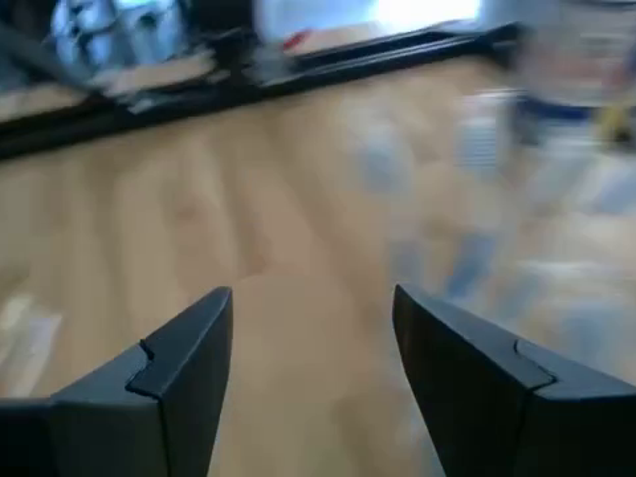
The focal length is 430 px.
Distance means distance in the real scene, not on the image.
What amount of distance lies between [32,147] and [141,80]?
18.0 cm

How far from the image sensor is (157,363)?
6.4 centimetres

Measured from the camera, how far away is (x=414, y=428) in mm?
295

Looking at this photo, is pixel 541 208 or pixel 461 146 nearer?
pixel 541 208

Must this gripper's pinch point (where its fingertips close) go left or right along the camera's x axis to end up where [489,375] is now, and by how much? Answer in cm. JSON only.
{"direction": "right", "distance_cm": 2.6}

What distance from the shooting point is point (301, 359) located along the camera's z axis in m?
0.328

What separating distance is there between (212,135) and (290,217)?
178mm

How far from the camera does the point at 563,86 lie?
41.9cm

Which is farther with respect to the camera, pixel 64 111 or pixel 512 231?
pixel 64 111

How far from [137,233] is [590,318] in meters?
0.401

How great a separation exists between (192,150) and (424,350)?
0.465 meters

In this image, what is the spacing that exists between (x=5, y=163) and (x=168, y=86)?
226 mm

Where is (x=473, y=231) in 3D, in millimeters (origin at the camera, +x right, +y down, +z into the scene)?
(144, -7, 415)

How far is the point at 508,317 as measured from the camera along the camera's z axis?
35.4cm

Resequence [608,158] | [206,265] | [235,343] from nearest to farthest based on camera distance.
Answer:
[235,343] → [206,265] → [608,158]

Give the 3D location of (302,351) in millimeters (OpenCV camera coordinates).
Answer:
(-12, 87, 332)

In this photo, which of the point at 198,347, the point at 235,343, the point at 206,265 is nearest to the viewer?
the point at 198,347

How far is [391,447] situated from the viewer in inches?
11.32

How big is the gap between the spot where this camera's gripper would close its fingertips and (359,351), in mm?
235

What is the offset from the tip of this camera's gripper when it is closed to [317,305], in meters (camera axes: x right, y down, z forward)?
(-0.002, 0.038, 0.250)

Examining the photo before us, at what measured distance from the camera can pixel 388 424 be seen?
29.7 centimetres

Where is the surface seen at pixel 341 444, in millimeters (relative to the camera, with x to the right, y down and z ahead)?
(15, 136, 288)

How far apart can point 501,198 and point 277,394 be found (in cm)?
29.2

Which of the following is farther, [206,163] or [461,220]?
[206,163]

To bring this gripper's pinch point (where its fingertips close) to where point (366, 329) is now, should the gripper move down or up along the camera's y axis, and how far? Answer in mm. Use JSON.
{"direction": "down", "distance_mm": 54}

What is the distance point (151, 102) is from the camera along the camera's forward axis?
53.2 centimetres

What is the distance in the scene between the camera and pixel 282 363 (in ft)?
1.066
